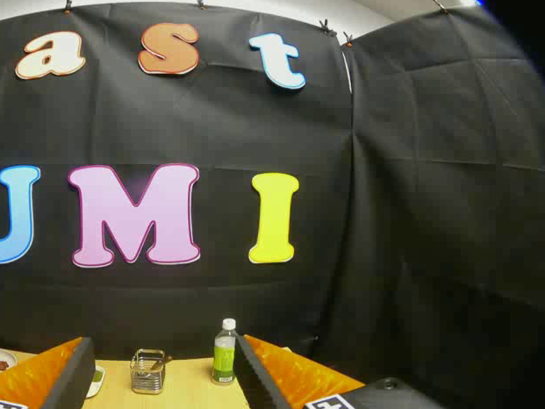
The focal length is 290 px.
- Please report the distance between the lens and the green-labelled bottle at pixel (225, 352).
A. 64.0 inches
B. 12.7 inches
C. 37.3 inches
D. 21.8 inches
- D.
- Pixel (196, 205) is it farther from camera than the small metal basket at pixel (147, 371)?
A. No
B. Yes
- B.
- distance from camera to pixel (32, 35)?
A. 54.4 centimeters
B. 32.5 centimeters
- A.
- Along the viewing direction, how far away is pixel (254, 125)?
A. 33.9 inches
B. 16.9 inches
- A.
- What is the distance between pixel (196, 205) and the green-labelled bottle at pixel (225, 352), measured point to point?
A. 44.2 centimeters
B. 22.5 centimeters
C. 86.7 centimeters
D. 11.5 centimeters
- A.
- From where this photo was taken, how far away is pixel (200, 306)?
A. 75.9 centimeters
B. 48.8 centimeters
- A.
